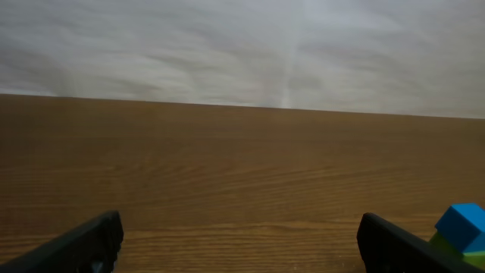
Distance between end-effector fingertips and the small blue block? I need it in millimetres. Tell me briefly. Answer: 231 mm from the fingertips.
